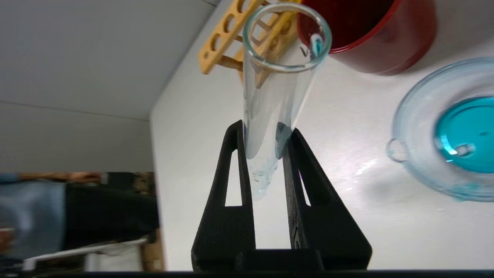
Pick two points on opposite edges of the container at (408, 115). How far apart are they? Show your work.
True span ≈ 9.8 cm
Opposite edges: (440, 68), (440, 192)
Span in the image = 192 - 68 = 124 px
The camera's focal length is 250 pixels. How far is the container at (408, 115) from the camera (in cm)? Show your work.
Distance = focal length · true span / span in the image = 250 · 9.8 / 124 = 19.8 cm
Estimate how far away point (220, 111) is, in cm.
44.6
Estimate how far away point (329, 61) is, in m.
0.284
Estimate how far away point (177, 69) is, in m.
0.616
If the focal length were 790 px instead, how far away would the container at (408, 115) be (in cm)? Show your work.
Distance = focal length · true span / span in the image = 790 · 9.8 / 124 = 62.4 cm
